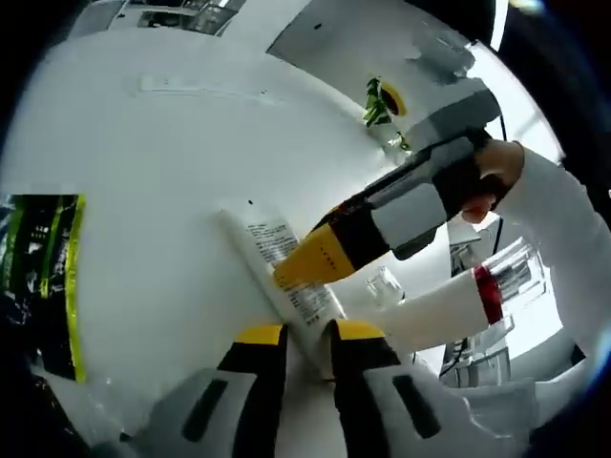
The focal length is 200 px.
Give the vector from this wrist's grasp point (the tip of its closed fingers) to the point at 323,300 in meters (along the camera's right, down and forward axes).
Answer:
(0.013, 0.000, 0.013)

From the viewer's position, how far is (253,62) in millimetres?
432

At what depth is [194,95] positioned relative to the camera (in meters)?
0.194

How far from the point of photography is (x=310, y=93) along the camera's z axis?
553mm

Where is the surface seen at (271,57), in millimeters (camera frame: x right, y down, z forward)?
(-166, -760, 639)

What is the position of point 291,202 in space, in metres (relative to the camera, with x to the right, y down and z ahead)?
(-0.018, -0.027, 0.205)

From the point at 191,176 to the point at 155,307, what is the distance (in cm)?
10.8

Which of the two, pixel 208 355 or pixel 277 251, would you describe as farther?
pixel 277 251

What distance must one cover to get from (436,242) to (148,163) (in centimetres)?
71.4

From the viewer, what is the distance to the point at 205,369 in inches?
3.28

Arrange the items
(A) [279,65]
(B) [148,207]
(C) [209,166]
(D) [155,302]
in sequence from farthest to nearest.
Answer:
1. (A) [279,65]
2. (C) [209,166]
3. (B) [148,207]
4. (D) [155,302]

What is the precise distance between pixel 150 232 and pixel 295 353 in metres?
0.130

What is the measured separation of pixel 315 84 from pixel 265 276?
36.25 inches

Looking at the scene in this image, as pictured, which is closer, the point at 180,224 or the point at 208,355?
the point at 208,355

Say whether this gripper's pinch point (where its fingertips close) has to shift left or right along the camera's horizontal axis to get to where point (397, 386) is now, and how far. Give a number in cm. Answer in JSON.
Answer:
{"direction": "right", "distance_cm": 3.3}

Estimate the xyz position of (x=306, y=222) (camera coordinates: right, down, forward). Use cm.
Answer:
(-0.2, -0.6, 20.4)

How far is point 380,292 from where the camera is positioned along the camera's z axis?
7.99 inches

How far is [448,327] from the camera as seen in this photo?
0.307 ft

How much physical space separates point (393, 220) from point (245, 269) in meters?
0.103

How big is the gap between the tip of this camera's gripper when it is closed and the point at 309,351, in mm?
36

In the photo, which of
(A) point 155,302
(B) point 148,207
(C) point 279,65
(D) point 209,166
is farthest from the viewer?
(C) point 279,65

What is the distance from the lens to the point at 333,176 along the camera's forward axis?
0.984 feet

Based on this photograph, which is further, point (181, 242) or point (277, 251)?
point (277, 251)

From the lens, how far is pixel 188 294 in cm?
10.2

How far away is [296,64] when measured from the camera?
230.3cm

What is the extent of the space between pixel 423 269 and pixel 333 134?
1.170 ft

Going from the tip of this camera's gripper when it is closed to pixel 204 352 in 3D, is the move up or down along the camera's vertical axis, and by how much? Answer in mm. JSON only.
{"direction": "down", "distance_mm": 21}
